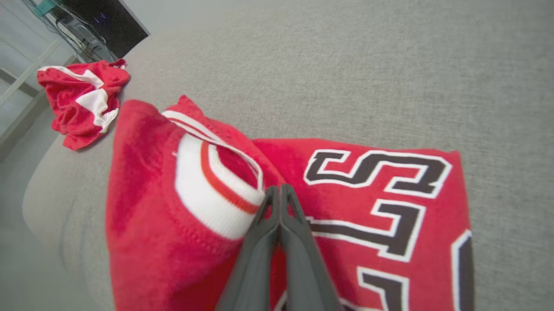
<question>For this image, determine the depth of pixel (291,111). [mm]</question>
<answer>About 174 millimetres from the camera.</answer>
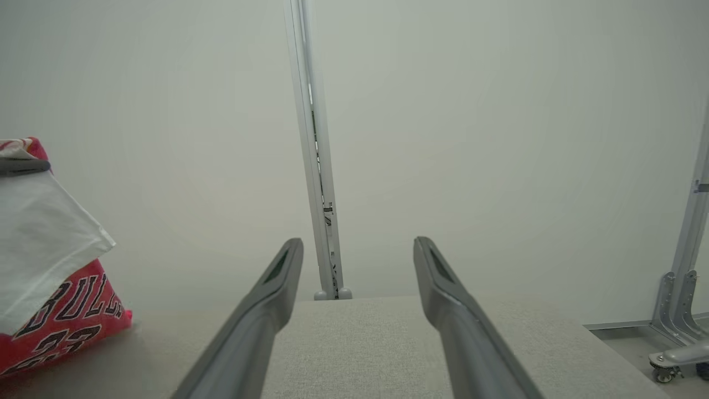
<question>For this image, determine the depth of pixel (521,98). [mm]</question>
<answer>About 668 millimetres from the camera.</answer>
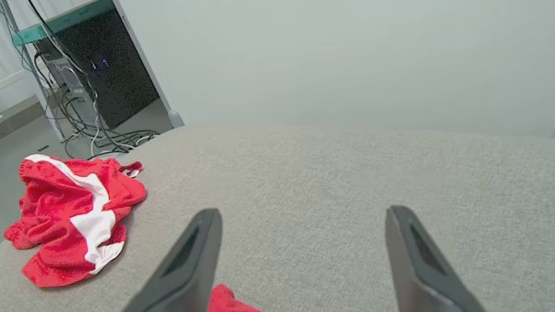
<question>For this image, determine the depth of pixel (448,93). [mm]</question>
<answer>About 686 millimetres from the camera.</answer>
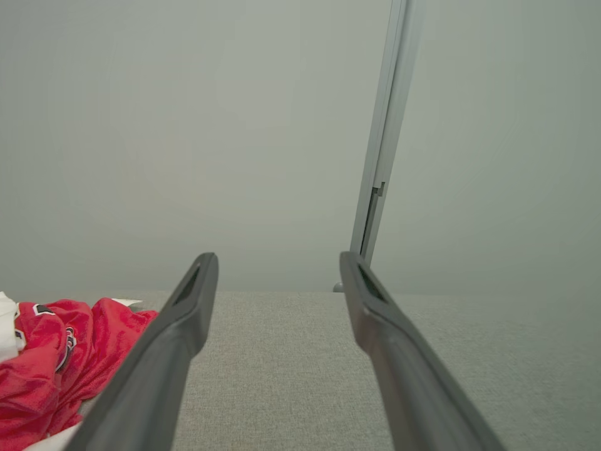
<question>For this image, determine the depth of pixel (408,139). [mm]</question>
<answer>About 712 millimetres from the camera.</answer>
